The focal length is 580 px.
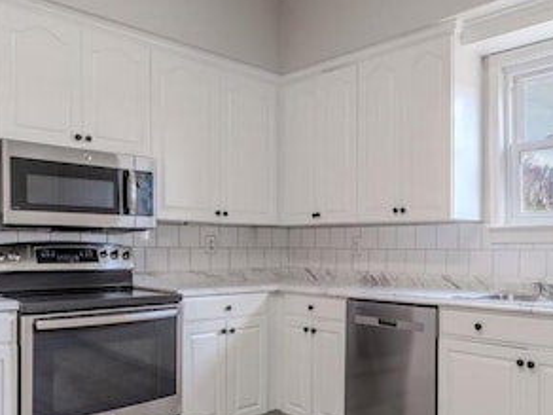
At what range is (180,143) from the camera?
3740mm

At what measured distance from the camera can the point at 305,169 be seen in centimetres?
403

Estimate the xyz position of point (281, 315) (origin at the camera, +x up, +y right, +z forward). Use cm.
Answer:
(-69, 4, 367)

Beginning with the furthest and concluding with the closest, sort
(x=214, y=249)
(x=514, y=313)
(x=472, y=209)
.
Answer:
1. (x=214, y=249)
2. (x=472, y=209)
3. (x=514, y=313)

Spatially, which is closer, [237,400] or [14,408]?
[14,408]

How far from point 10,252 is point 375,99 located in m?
2.19

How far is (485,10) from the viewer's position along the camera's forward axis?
305cm

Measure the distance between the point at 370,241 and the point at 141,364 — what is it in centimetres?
171

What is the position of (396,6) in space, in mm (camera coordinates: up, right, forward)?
(1148, 715, 3491)

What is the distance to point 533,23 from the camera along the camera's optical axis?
9.53 ft

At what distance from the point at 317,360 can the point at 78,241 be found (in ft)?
5.02

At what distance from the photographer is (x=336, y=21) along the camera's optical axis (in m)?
3.91

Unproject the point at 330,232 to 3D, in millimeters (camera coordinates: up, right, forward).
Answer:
(-188, 404, 4214)

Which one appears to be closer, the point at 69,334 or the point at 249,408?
the point at 69,334

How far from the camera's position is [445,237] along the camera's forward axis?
3.45m

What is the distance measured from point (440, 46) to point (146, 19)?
1.68 m

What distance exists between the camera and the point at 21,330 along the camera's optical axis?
267 cm

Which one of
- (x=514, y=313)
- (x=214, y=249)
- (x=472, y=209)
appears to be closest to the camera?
(x=514, y=313)

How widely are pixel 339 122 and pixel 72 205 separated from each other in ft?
5.49

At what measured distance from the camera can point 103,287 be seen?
11.3 ft

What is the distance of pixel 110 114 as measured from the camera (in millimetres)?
3438

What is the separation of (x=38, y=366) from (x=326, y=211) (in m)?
1.93
